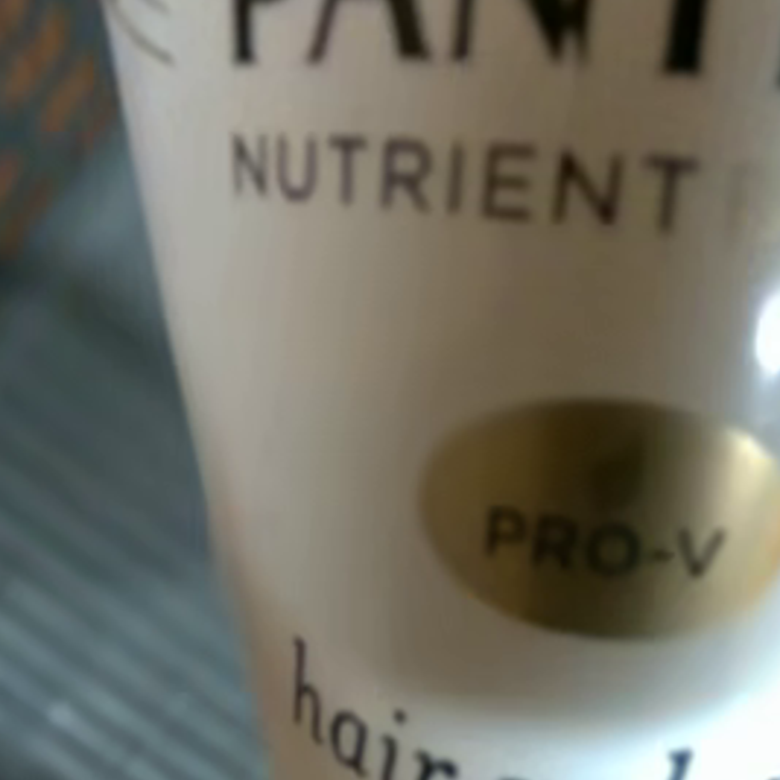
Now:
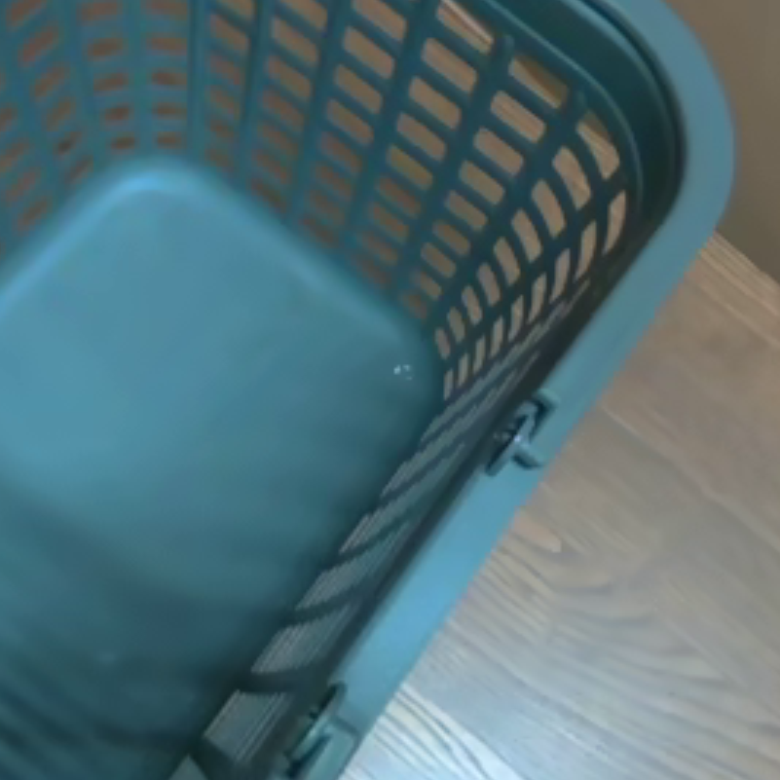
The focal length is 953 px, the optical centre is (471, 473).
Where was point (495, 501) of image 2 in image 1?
out of view
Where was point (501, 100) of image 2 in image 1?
out of view
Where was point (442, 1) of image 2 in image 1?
out of view
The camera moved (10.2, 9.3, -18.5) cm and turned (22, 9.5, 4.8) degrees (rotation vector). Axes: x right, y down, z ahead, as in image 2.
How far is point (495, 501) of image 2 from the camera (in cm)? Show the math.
In image 1: out of view, so can't triangulate
Estimated depth ≈ 27.5 cm
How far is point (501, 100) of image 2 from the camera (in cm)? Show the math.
In image 1: out of view, so can't triangulate
Estimated depth ≈ 39.5 cm
